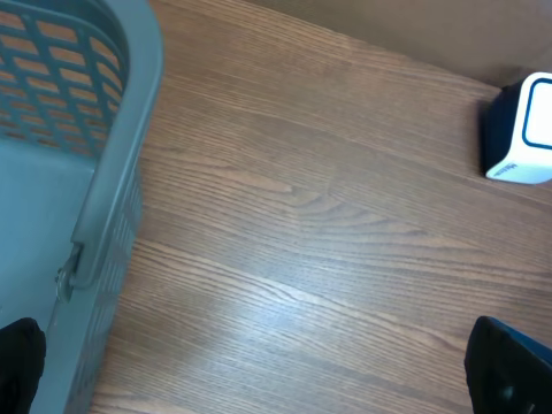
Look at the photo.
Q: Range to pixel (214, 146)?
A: About 18.8 in from the camera.
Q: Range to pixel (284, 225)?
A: About 18.5 in from the camera.
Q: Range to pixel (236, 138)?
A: About 19.2 in from the camera.
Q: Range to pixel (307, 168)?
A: About 19.5 in from the camera.
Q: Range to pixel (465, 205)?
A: About 20.7 in from the camera.
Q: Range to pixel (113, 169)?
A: About 6.6 in from the camera.
